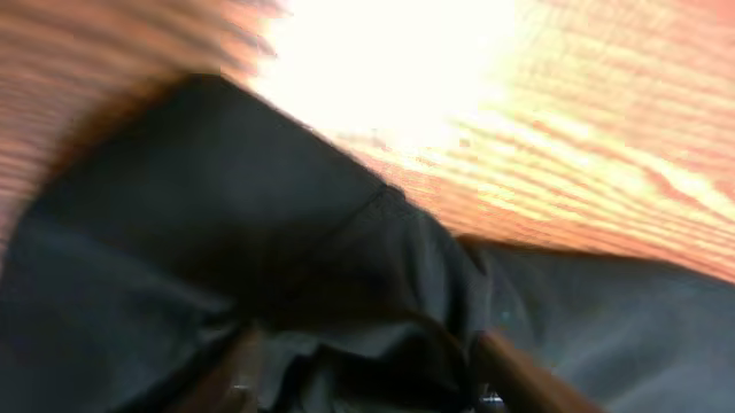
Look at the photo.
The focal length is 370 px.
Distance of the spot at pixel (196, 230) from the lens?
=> The camera is 12.2 centimeters from the spot at pixel (196, 230).
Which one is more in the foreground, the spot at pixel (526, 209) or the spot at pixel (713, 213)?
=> The spot at pixel (526, 209) sits closer.
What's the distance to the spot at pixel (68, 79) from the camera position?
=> Around 10.0 centimeters.
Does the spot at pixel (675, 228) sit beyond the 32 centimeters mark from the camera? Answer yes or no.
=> no
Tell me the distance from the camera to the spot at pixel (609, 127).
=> Looks like 16.4 centimeters.
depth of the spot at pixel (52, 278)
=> Depth: 11.3 centimeters.
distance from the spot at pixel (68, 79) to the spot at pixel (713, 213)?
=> Best guess: 30.4 centimeters.
